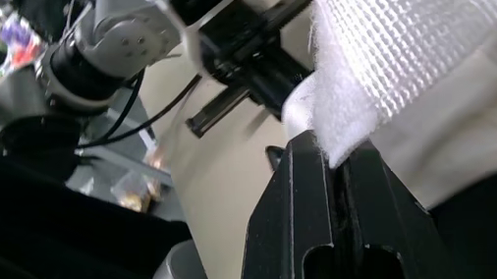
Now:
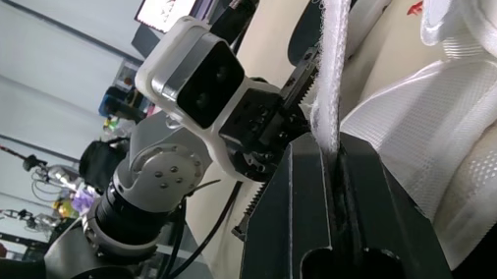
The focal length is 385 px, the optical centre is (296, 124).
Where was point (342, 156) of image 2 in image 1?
on the gripper
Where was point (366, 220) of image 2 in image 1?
on the gripper
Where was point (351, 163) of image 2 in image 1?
on the gripper
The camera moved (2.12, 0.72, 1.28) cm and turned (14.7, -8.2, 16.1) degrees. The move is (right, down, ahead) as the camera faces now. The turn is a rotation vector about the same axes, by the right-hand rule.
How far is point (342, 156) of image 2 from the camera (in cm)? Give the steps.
Match in image 1: it moves with the camera, so can't triangulate
Depth ≈ 7.8 cm
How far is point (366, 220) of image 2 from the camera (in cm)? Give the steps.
Match in image 1: it moves with the camera, so can't triangulate
Depth ≈ 6.4 cm
